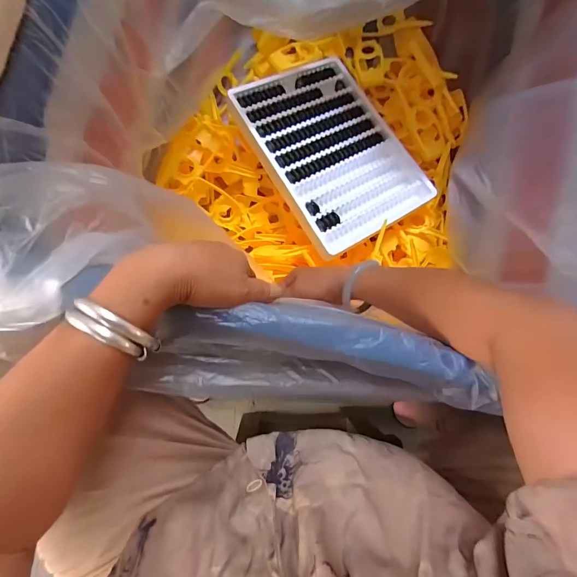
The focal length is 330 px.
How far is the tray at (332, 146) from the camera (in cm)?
61.2
